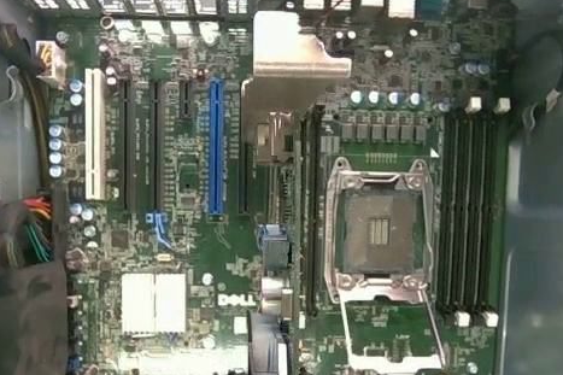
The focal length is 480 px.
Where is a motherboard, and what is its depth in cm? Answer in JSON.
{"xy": [180, 206], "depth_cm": 33.1}
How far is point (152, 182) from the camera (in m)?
0.33
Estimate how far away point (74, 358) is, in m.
0.33
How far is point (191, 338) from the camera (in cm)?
33.8
